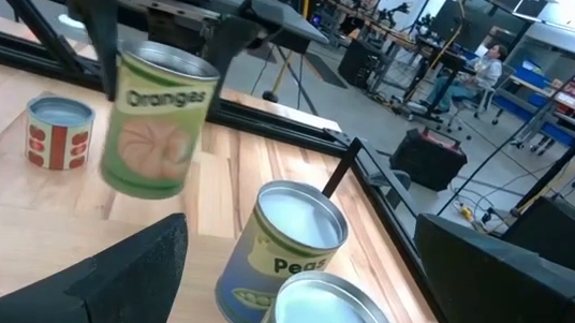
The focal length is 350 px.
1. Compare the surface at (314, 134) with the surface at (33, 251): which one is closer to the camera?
The surface at (33, 251).
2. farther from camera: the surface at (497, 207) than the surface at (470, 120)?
No.
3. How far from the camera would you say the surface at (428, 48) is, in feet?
Approx. 13.8 ft.
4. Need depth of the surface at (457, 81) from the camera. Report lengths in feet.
Approx. 14.4 ft.
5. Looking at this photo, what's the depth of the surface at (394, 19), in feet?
Approx. 15.1 ft.
